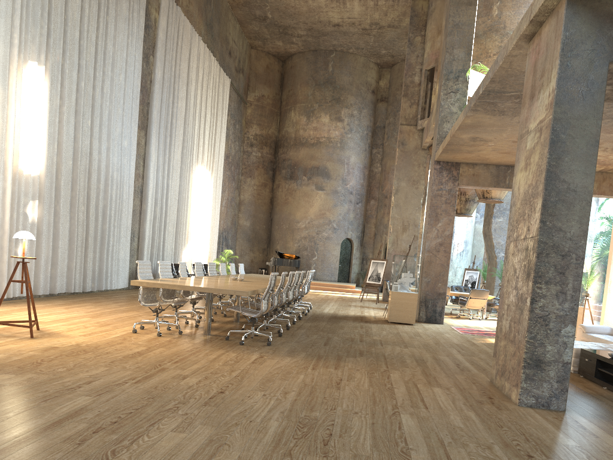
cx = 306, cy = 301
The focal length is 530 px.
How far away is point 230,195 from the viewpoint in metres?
25.0

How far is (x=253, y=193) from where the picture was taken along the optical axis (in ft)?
88.8

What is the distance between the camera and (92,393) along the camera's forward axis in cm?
425

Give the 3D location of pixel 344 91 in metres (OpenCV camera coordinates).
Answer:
(1.87, -10.26, 25.82)

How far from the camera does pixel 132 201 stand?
1438cm

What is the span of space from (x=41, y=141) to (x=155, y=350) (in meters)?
6.34

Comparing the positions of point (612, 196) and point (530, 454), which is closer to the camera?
point (530, 454)

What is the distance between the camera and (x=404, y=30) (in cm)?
2284

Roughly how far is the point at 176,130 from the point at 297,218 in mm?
10227

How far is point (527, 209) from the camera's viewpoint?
5359 mm

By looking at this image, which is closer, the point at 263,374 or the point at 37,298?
the point at 263,374

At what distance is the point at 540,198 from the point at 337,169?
21839mm

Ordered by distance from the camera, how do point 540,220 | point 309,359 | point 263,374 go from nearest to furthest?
point 540,220 < point 263,374 < point 309,359

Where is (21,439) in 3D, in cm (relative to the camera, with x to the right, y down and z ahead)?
(-170, 83, 314)

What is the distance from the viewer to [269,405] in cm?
435

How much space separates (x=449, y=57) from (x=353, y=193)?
14401 mm

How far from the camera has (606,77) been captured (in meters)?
4.81

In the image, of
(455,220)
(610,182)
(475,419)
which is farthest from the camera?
(455,220)

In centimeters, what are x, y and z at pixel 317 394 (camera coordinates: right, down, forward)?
(10, 86, 485)

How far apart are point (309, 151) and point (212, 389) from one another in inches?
903

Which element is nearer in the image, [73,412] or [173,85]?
[73,412]

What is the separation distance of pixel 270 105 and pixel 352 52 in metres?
4.85

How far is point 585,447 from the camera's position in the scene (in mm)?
3964
